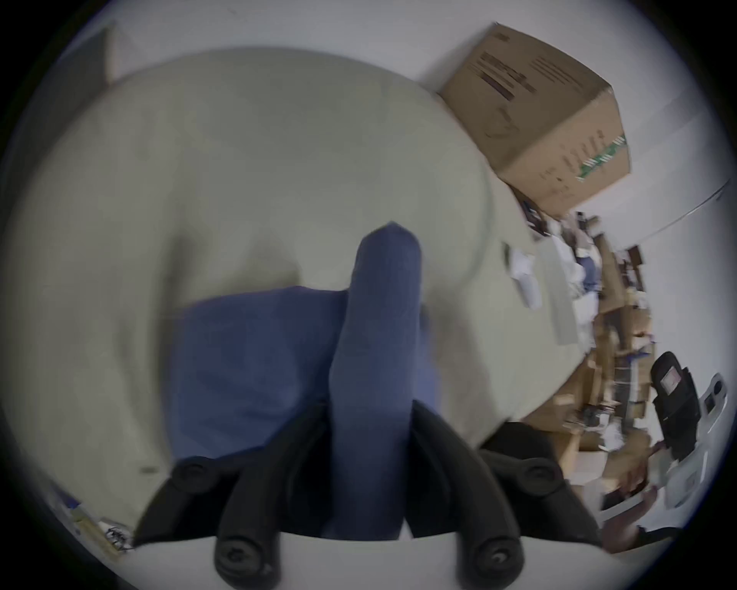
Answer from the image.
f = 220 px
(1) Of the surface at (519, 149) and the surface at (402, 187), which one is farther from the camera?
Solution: the surface at (519, 149)
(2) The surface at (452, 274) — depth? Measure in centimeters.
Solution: 26.5 centimeters
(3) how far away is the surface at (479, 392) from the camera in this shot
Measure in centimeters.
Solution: 24.2 centimeters
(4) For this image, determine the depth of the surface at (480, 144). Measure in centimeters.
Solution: 53.5 centimeters
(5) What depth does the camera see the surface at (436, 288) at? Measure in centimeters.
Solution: 24.6 centimeters
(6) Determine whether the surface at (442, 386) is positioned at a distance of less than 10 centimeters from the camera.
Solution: no
